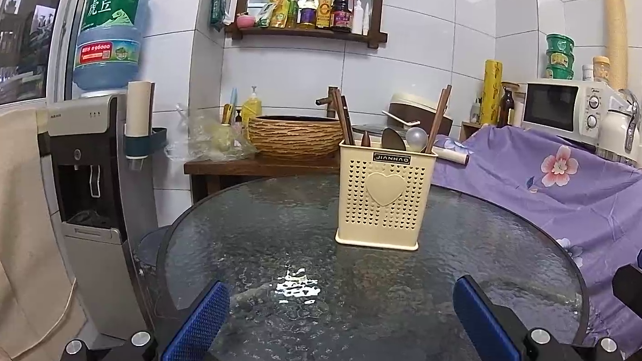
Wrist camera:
Q1. Splitting the photo down the middle, which half would be wrong to throw away if the part of the purple floral cloth at pixel (574, 207) is needed, left or right?
a: right b: left
A1. a: right

Q2. If the wrist turned the camera away from the purple floral cloth at pixel (574, 207), would it be turning right or left?
a: left b: right
A2. a: left

Q3. Cutting the print down the middle and keeping only the right piece, would you still have most of the microwave at pixel (564, 109)?
a: yes b: no
A3. a: yes

